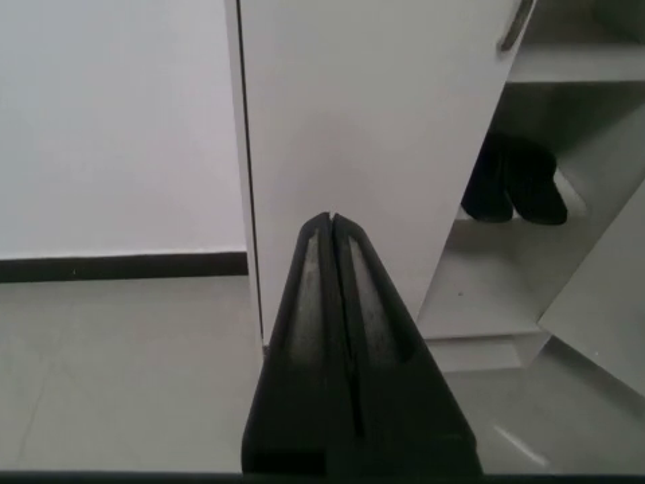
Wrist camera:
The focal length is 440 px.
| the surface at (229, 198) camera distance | 0.901 metres |
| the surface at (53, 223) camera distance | 0.896 metres |
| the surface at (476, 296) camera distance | 0.899 metres |
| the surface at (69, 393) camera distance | 0.842 metres |
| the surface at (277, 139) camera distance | 0.460 metres |
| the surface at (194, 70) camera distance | 0.706 metres |
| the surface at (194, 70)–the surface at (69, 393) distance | 0.666 metres |
